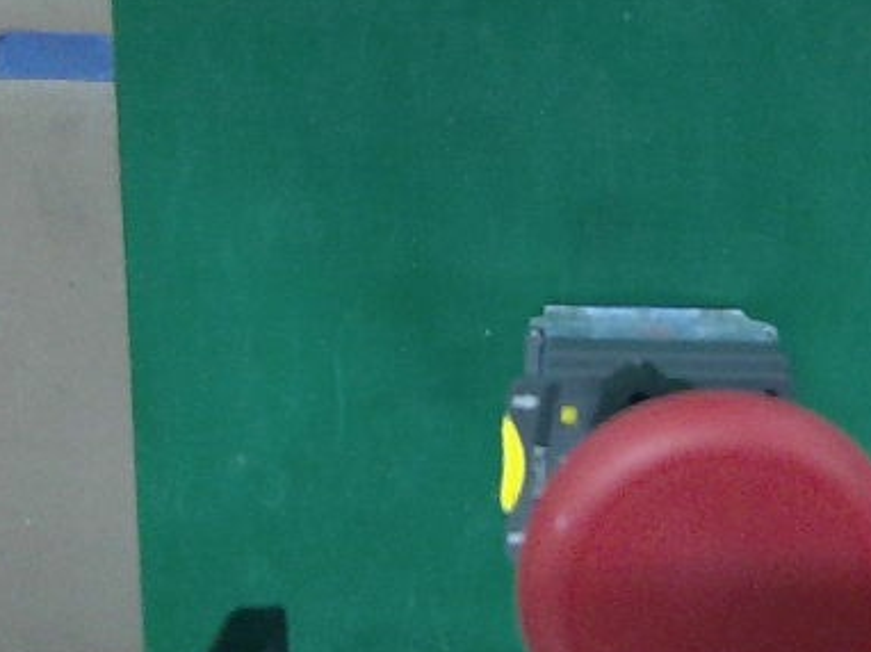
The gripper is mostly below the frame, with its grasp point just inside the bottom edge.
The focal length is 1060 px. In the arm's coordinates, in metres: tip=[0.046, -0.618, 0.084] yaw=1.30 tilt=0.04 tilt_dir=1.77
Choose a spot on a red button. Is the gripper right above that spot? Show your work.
Red button: pixel (717, 571)
Where the gripper would land: (605, 623)
Offset right in the picture ≈ 0.011 m
Offset up in the picture ≈ 0.020 m
Picture right, in the arm's axes = (cos(yaw), sin(yaw)) = (cos(1.30), sin(1.30)) = (0.267, 0.964)
Picture up, in the arm's axes = (-sin(yaw), cos(yaw)) = (-0.964, 0.267)
Move = offset right · picture right + offset up · picture up = 0.011 · (0.267, 0.964) + 0.020 · (-0.964, 0.267) = (-0.016, 0.016) m
Goal = tip + move = (0.046, -0.618) + (-0.016, 0.016) = (0.030, -0.602) m
Length of the move = √((-0.016)² + 0.016²) = 0.023 m
Lined up (within 0.02 m)? 0.023 ≥ 0.02, so no
